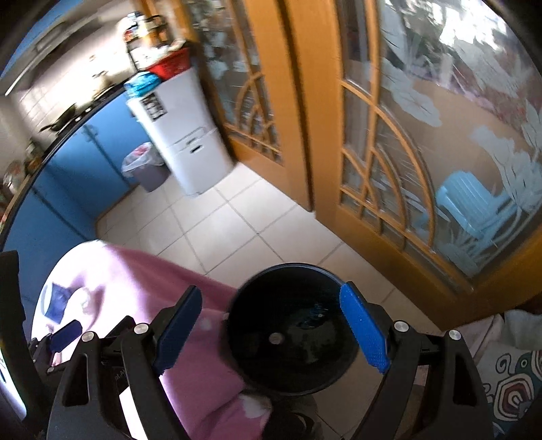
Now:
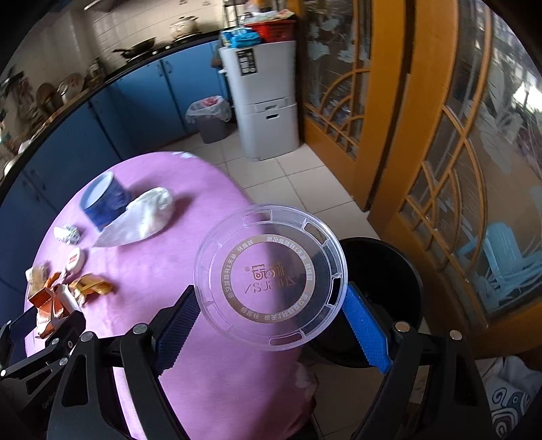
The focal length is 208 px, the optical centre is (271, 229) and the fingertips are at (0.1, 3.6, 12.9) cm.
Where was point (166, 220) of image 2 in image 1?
[94, 312]
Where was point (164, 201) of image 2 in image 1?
[85, 301]
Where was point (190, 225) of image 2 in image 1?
[109, 311]
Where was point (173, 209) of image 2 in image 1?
[94, 302]
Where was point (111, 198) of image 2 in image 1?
[56, 302]
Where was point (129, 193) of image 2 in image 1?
[69, 291]
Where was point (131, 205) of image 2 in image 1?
[68, 307]
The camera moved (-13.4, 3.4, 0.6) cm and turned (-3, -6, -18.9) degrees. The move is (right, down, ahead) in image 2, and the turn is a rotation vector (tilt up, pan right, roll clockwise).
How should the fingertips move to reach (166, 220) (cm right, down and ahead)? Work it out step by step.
In image 1: (94, 312)
Lens distortion: too large to triangulate
Estimated depth ≈ 21.7 cm
Right of the camera ≈ -12.0 cm
Down from the camera ≈ -0.9 cm
Offset = (right, down, depth) - fingertips = (-12.0, -0.9, 21.7) - (0.1, 3.6, 12.9) = (-12.1, -4.5, 8.8) cm
Between the fingers? no
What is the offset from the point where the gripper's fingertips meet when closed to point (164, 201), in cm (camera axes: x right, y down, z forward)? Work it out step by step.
In image 1: (85, 301)
Lens distortion: too large to triangulate
Estimated depth ≈ 20.9 cm
Right of the camera ≈ -11.9 cm
Down from the camera ≈ -3.0 cm
Offset = (right, down, depth) - fingertips = (-11.9, -3.0, 20.9) - (0.1, 3.6, 12.9) = (-12.0, -6.6, 8.0) cm
Between the fingers? no
